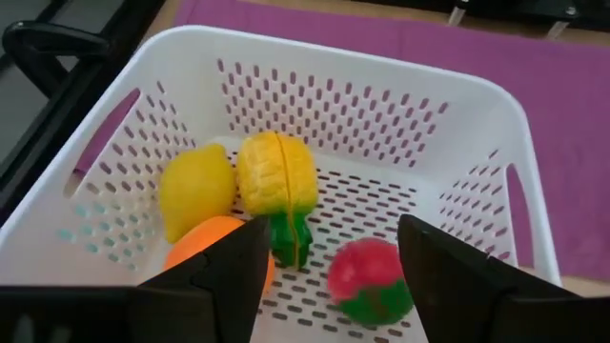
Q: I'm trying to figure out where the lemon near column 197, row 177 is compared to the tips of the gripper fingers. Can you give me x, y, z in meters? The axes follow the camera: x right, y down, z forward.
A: [-0.069, -0.017, 0.055]
